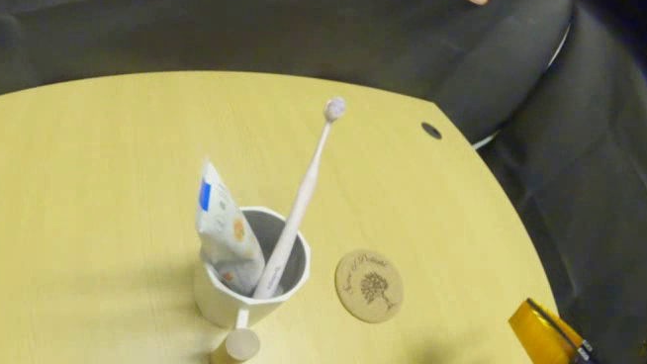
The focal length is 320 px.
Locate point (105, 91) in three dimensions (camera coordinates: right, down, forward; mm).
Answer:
(-285, -166, 356)

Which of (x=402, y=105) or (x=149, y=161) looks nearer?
(x=149, y=161)

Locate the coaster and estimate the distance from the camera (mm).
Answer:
(369, 285), 324 mm

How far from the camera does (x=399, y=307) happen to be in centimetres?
32.4

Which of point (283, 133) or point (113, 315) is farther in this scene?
point (283, 133)

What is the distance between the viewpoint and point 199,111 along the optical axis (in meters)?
0.39

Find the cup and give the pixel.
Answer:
[251,285]

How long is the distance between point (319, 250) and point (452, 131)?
0.53m

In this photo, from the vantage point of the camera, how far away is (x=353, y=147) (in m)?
0.47

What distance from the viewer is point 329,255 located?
0.33 meters

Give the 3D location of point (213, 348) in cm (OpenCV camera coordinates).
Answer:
(-8.2, 14.9, 20.5)

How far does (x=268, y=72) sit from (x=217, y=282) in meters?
0.45

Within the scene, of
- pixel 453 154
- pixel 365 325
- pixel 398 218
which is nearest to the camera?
pixel 365 325

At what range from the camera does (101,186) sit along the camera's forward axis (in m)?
0.26

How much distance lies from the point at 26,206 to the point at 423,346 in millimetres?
459

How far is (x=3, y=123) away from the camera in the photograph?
25.3 cm

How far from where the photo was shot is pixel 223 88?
447 millimetres

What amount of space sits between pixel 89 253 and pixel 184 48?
1.187ft

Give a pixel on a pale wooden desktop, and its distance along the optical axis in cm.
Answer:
(40, 285), 16.8 cm

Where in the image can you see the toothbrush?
[297,205]

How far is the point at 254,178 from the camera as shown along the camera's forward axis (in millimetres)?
349
